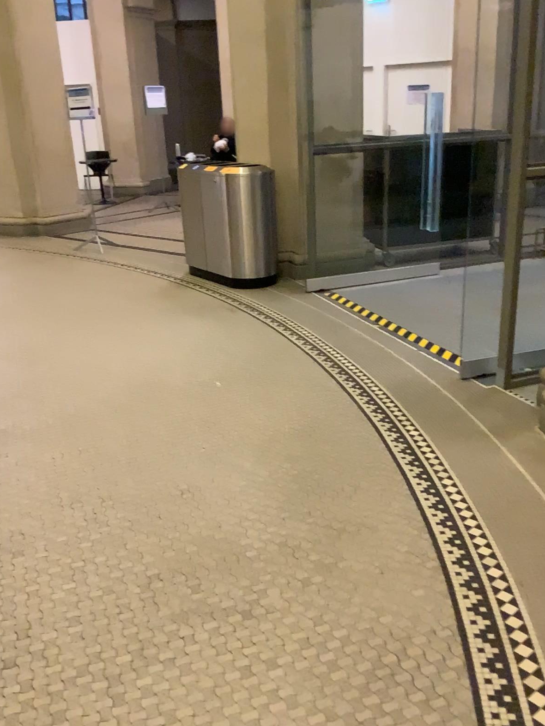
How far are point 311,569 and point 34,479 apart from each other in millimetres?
1385

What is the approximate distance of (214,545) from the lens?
106 inches

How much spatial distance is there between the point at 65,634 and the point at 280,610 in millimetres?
665

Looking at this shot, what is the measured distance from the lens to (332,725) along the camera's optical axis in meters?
1.87

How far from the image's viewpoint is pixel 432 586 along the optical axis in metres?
2.38

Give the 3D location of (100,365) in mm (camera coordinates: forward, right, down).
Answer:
(4601, -1071, 15)

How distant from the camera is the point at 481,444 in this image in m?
3.36

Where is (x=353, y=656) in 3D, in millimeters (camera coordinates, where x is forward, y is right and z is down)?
(2107, 233, 850)

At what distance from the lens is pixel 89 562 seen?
2619 millimetres

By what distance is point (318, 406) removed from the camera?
3.87 m

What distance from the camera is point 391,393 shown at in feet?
13.1

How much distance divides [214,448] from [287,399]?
0.67 metres

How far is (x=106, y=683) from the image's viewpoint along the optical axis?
205 centimetres

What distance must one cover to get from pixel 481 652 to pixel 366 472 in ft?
3.79

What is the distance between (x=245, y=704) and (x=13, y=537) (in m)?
1.26

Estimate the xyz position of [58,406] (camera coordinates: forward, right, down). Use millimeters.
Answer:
(3998, -1156, 238)

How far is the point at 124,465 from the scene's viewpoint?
3.32 meters
